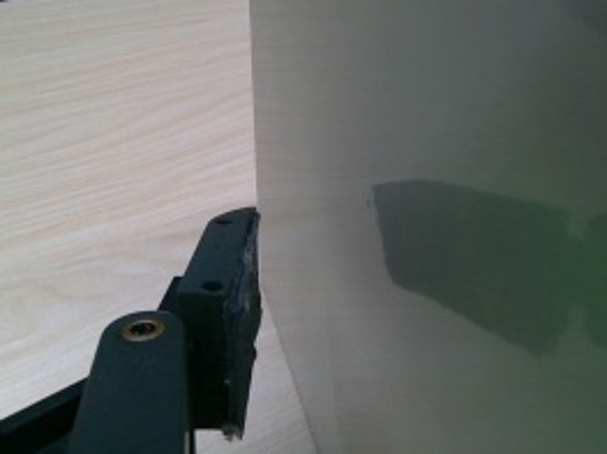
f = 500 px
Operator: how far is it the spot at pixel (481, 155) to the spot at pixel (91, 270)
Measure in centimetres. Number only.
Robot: 19.9
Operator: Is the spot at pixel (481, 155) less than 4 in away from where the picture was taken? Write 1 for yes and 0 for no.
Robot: 1
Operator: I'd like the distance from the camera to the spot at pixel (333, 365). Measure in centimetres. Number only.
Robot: 14.1
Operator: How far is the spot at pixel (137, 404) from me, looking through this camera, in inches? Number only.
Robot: 2.4
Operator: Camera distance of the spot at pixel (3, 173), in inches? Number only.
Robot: 10.5
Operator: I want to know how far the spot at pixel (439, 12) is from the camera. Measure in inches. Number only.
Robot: 2.6
